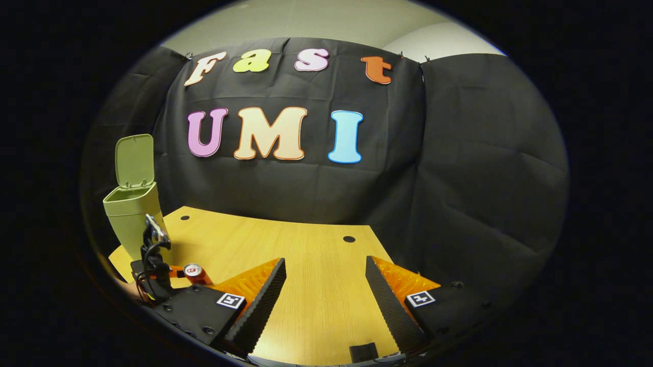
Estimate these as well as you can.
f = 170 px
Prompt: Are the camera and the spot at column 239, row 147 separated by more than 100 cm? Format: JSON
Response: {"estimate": false}

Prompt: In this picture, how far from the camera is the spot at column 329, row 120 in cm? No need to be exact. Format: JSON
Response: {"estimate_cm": 69}

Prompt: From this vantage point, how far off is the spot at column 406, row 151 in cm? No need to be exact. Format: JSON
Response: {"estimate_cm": 74}

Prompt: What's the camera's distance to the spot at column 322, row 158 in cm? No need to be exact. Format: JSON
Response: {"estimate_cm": 74}

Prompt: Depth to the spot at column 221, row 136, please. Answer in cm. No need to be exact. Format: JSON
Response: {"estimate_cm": 68}

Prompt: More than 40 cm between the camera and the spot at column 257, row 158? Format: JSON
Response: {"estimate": true}

